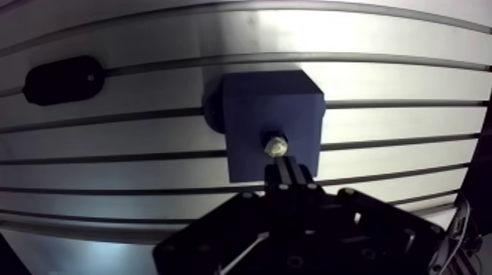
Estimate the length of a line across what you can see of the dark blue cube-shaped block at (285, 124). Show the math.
True span ≈ 7.3 cm
Endpoints: (225, 128), (321, 122)
Apparent span = √((321 - 225)² + (128 - 122)²) = 96 px
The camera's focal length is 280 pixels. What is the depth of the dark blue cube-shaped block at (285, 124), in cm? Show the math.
Depth = focal length · true span / apparent span = 280 · 7.3 / 96 = 21.3 cm
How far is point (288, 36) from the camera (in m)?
0.241
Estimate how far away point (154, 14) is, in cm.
23.4
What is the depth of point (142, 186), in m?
0.322
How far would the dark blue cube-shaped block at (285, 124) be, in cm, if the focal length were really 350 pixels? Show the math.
Depth = focal length · true span / apparent span = 350 · 7.3 / 96 = 26.6 cm
